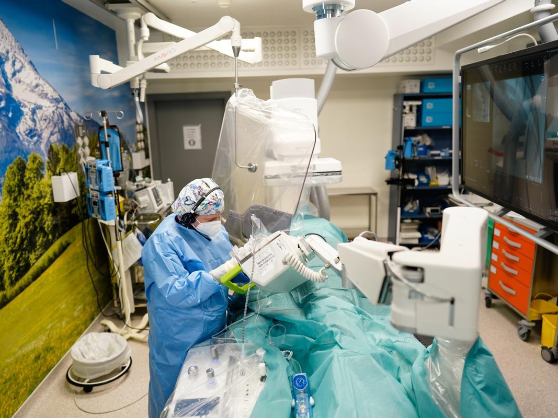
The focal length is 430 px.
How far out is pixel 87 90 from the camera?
3614 mm

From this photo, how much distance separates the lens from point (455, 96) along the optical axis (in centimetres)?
209

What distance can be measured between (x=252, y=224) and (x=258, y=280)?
48cm

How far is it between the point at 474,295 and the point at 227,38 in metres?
3.88

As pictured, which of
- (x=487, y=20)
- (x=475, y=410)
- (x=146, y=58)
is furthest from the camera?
(x=487, y=20)

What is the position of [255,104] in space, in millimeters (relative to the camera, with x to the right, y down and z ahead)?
(-127, -579, 2376)

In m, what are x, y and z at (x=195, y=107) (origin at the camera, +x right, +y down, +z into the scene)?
(-1.02, -1.23, 5.21)

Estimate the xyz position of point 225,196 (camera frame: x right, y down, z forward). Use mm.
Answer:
(-323, -74, 2576)

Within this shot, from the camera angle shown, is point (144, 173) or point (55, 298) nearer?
point (55, 298)

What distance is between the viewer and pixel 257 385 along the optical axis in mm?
1407

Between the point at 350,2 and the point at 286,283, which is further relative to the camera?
the point at 286,283

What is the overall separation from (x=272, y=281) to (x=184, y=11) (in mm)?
3238

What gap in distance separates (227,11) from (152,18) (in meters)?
1.23

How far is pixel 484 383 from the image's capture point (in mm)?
1182

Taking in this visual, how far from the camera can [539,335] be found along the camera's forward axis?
3.48m

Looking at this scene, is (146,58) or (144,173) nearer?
(146,58)

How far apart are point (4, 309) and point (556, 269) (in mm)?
3991

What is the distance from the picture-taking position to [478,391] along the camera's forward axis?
1.18 metres

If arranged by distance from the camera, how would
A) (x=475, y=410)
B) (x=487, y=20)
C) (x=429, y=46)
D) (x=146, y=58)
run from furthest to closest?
(x=429, y=46), (x=487, y=20), (x=146, y=58), (x=475, y=410)

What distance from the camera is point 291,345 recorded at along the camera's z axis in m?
1.64

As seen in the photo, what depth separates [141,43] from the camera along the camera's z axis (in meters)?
3.37

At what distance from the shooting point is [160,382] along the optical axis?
1920 millimetres

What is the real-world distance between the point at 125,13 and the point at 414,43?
10.2 feet
